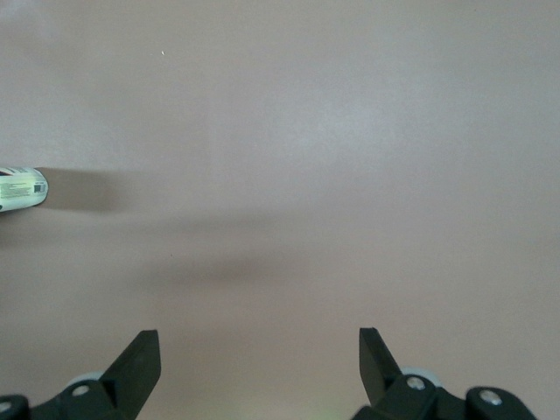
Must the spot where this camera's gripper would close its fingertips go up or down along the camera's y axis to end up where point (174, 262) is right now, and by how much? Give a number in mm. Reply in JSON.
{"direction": "down", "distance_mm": 39}

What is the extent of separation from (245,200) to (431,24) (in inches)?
17.59

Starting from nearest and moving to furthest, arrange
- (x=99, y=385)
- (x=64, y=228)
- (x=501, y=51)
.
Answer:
(x=99, y=385), (x=501, y=51), (x=64, y=228)

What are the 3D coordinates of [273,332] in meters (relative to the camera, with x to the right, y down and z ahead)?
(-0.017, 0.238, 0.663)

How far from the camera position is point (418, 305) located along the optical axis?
648 millimetres

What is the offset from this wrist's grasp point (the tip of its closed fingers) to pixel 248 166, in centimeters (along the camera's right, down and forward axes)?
(-5.1, -14.1, 45.5)

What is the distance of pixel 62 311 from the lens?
0.668 meters

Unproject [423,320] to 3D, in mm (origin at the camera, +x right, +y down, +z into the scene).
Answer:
(273, 212, 652)

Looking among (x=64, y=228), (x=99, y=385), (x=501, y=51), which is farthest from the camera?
(x=64, y=228)

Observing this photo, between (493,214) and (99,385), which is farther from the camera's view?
(493,214)

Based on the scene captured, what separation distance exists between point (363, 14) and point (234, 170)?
13.76 inches

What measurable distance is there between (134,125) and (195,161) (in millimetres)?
128

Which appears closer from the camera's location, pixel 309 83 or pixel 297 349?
pixel 309 83

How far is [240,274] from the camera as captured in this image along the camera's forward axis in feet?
2.125

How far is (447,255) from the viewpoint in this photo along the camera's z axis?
0.633 m

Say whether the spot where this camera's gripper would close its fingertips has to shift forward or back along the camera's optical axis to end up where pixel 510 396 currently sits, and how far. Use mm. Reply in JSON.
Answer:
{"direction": "back", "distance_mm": 67}

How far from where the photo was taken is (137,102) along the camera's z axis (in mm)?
607

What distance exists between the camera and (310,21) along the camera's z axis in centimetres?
58.0

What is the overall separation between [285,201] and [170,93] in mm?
285

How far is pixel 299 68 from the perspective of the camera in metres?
0.592

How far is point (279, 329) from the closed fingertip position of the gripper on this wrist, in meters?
0.527

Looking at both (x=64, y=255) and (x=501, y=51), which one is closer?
(x=501, y=51)

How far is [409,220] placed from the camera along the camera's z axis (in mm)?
626

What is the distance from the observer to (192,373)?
0.679 metres

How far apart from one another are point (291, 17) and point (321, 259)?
1.424ft

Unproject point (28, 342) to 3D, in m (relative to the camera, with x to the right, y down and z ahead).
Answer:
(-0.513, 0.265, 0.678)

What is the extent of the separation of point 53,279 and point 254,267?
0.396m
